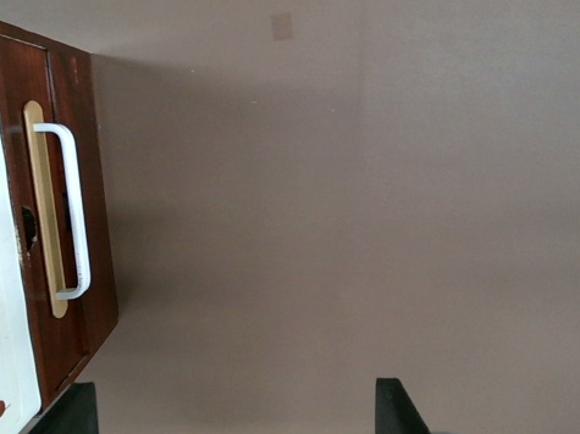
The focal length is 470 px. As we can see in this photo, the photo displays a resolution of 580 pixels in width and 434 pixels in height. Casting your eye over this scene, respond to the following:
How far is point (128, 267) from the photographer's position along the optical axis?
1.963 ft

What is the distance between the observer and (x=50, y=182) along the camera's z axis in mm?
430

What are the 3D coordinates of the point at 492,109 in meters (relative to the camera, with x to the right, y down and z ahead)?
(0.233, -0.125, 0.554)

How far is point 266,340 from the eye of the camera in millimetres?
622

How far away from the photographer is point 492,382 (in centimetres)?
64.0

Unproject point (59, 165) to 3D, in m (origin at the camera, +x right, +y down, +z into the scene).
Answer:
(-0.220, -0.049, 0.440)

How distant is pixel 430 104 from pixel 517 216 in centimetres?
17.5

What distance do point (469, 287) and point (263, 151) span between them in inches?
12.21

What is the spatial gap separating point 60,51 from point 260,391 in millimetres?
481

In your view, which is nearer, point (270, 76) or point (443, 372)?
point (270, 76)

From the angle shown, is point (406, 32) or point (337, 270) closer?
point (406, 32)

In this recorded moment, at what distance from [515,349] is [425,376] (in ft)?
0.396

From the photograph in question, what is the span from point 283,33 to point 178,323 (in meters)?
0.383

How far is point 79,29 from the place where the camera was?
20.84 inches

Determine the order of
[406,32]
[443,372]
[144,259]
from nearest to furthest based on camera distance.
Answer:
[406,32], [144,259], [443,372]

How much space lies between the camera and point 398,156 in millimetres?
566

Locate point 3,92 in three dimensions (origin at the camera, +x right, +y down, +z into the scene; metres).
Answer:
(-0.230, -0.100, 0.366)

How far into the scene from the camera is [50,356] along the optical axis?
43.7 cm

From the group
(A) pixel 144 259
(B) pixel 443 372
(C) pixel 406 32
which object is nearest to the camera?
(C) pixel 406 32

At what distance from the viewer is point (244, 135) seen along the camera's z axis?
55.9cm

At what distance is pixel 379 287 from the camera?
60.5 cm

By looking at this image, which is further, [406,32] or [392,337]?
[392,337]

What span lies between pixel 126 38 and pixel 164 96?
0.254 ft
